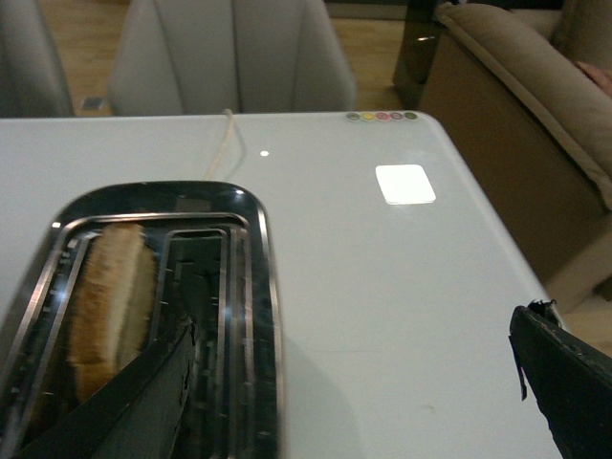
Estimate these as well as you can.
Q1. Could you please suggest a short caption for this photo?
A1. Bread in a toaster on a white table

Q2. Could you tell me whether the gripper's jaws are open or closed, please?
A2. Open

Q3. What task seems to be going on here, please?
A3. The gripper seems to be putting bread into a toaster or taking it out.

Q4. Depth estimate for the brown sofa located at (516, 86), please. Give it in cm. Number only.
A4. 110.0

